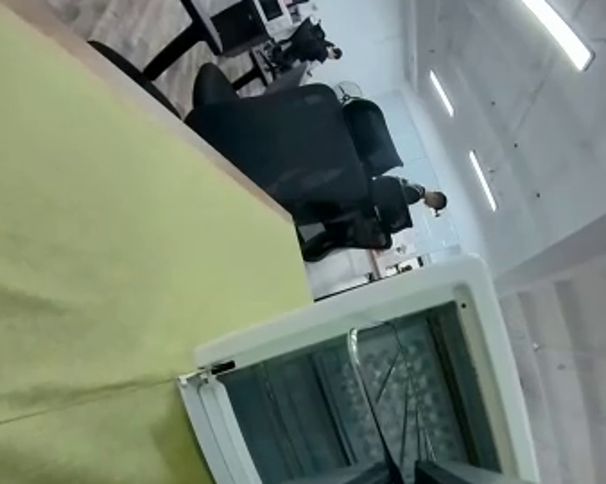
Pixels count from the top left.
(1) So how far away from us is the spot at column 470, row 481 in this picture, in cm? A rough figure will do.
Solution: 5 centimeters
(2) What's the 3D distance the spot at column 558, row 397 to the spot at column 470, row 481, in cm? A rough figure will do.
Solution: 556 centimeters
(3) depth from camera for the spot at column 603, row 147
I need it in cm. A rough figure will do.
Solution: 189 centimeters
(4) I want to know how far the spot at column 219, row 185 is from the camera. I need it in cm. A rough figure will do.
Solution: 44 centimeters
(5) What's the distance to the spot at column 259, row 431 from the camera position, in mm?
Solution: 235 millimeters
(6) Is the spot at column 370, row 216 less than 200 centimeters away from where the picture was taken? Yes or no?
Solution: yes
